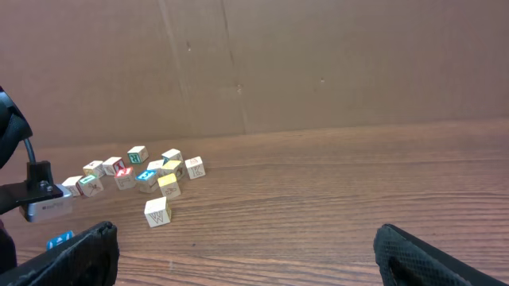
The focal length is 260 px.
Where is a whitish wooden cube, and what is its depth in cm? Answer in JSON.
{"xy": [157, 210], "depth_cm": 37.9}
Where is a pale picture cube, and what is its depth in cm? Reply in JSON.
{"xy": [138, 153], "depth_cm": 58.6}
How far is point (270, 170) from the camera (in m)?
0.486
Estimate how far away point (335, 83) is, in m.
0.567
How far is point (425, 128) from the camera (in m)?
0.539
